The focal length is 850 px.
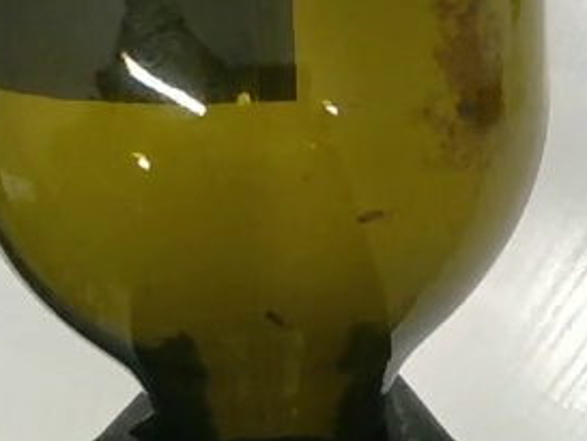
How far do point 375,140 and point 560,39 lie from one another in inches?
6.60

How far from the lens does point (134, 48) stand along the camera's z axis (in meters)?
0.09

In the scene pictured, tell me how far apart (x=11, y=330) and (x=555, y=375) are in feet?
0.62

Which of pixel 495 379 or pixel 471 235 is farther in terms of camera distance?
pixel 495 379

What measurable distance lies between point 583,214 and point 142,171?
0.19m

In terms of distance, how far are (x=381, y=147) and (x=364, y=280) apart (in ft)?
0.05

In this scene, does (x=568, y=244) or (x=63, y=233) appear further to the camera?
(x=568, y=244)

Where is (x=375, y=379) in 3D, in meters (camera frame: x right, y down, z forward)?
(0.010, 0.020, 0.105)

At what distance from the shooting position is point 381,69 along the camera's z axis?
8.8 cm

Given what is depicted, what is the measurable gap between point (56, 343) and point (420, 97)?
237 millimetres

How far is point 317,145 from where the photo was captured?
0.285ft

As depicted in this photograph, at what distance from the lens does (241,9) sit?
84mm

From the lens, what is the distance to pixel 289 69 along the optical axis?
0.09 metres

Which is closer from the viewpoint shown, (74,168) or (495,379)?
(74,168)

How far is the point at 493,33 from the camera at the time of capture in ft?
0.32

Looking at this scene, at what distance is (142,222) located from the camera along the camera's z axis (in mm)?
89

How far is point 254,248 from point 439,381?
0.20 m

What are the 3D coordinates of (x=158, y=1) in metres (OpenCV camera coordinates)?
(-0.013, -0.021, 0.084)

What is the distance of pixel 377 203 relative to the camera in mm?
90

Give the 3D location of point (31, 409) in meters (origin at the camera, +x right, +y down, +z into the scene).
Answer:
(-0.097, 0.070, 0.311)

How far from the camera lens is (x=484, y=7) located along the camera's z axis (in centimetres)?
9.5
